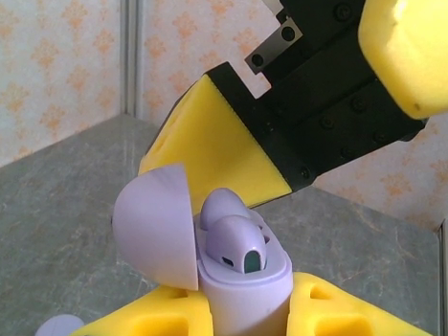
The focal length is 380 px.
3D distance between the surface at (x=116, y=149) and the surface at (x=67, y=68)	179 mm
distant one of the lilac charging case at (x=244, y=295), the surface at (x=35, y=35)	the surface at (x=35, y=35)
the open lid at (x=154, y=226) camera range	74 mm
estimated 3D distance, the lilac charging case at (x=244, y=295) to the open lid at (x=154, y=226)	22 mm
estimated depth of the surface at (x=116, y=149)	748 mm
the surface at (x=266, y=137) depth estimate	151 mm
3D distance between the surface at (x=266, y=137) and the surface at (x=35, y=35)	637 mm
